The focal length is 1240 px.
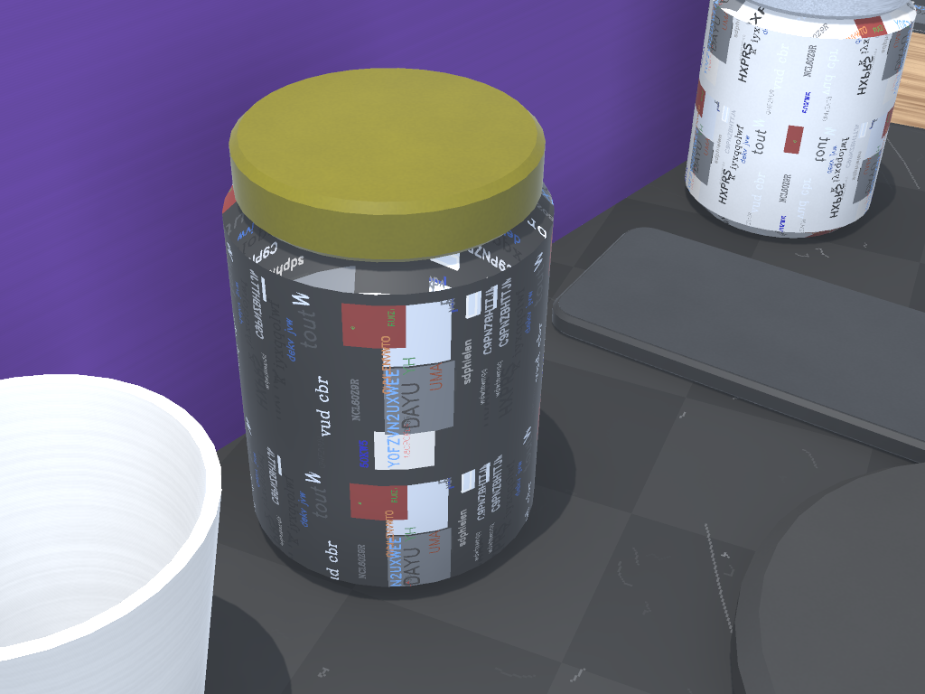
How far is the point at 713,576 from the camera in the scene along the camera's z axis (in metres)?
0.34

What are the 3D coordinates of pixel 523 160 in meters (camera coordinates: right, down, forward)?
(0.014, -0.042, 0.277)

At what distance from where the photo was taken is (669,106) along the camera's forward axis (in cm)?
50.1

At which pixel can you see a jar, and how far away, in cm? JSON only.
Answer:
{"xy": [389, 319], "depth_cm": 27.2}

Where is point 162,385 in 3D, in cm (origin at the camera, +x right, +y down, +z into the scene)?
(-8.3, 1.1, 34.3)

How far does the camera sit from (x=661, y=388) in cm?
40.2

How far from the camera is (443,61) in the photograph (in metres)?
0.38

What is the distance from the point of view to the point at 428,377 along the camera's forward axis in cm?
28.3

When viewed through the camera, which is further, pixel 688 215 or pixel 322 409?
pixel 688 215

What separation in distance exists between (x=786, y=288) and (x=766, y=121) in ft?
0.21

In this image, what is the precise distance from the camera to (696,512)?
355 mm

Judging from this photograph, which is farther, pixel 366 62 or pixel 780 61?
pixel 780 61

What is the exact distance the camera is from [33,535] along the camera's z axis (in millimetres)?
288

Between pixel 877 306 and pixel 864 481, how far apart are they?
0.350ft

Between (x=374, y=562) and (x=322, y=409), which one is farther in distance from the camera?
(x=374, y=562)

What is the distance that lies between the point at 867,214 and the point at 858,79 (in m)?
0.08

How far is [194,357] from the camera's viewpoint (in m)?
0.35

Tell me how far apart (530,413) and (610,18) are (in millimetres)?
186
